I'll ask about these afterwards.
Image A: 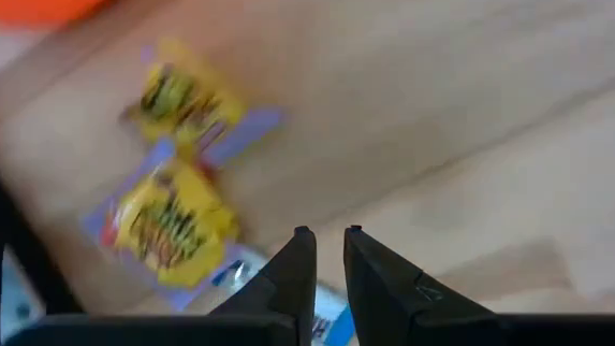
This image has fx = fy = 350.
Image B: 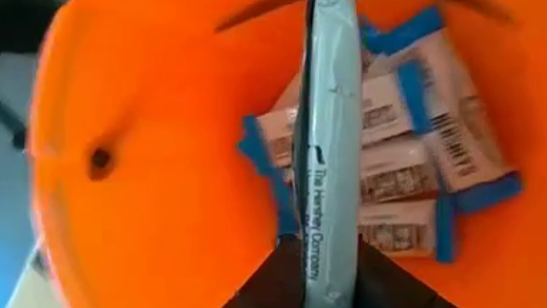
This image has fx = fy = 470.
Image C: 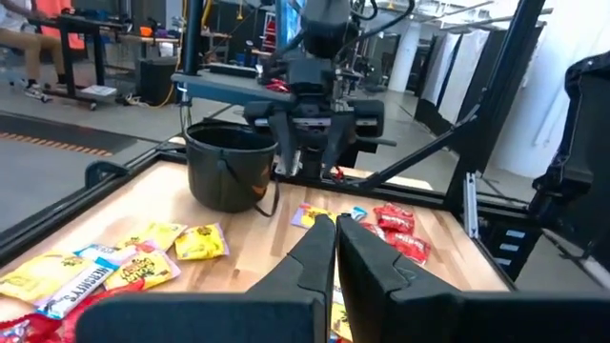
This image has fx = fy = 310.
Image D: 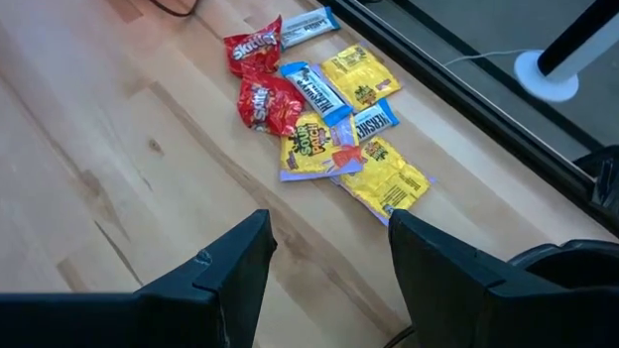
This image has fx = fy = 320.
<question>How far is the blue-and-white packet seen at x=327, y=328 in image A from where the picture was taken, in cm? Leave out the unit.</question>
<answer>20.0</answer>
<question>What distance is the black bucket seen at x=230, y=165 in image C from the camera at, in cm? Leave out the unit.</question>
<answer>51.9</answer>
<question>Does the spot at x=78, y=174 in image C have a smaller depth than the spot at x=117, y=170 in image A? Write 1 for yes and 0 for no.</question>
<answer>0</answer>
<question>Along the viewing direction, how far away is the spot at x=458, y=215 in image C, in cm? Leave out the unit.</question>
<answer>74.0</answer>
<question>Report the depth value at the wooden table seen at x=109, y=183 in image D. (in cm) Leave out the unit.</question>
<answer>30.5</answer>
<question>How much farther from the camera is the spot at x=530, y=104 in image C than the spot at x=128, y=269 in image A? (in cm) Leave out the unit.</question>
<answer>344.2</answer>
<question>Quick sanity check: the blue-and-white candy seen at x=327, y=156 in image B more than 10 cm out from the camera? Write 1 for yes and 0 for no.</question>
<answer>0</answer>
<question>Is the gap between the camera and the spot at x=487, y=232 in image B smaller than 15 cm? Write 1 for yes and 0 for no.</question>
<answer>0</answer>
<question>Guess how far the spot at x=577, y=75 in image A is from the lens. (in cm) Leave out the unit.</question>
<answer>17.2</answer>
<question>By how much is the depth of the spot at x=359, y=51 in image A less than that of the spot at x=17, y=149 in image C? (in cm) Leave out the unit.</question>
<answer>225.2</answer>
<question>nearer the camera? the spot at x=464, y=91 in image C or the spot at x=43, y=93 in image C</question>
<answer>spot at x=43, y=93 in image C</answer>
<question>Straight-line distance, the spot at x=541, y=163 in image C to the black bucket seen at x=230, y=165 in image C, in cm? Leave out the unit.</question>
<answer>423.9</answer>
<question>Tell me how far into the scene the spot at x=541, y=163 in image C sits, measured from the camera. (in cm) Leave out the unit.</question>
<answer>361.1</answer>
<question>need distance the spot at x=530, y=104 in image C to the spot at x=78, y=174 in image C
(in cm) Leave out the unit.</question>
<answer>464.6</answer>
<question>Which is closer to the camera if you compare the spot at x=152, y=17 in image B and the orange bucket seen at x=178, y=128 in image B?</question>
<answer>spot at x=152, y=17 in image B</answer>
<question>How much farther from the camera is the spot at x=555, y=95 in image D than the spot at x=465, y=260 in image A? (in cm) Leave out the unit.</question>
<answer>124.7</answer>
